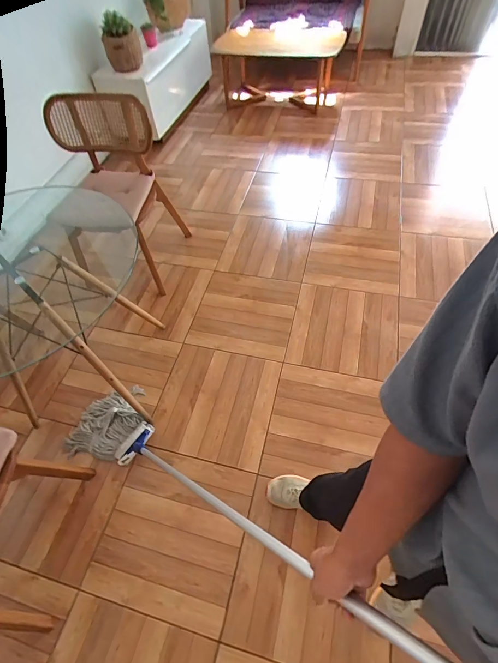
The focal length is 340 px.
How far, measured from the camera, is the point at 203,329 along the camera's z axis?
5.582 feet

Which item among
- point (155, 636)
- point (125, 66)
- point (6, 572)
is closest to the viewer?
point (155, 636)

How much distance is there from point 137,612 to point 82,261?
147.6 cm

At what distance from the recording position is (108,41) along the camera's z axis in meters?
1.892

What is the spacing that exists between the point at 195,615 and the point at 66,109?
1933 mm

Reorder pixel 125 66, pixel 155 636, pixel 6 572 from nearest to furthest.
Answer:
pixel 155 636, pixel 6 572, pixel 125 66

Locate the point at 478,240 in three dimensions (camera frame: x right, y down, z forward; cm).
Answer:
(133.3, -53.1, 196.2)

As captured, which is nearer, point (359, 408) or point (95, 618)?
point (95, 618)

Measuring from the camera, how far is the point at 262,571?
1.126 metres

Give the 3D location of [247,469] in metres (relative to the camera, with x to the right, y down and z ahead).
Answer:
(-0.005, 0.537, 1.311)

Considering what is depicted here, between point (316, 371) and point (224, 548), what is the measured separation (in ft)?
2.560

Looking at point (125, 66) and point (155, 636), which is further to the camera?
point (125, 66)

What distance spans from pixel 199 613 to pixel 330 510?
2.146 ft

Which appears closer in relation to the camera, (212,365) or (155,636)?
(155,636)

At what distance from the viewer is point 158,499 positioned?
1279 millimetres

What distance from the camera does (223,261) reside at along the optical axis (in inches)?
77.79

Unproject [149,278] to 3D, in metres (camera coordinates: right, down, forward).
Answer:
(-0.580, -0.310, 1.967)

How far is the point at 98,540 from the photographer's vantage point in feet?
3.971

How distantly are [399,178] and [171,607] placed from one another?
8.411 ft

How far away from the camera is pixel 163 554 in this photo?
1184 mm

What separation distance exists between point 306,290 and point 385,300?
15.61 inches

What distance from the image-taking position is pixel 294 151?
262.4 cm

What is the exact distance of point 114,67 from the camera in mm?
2056
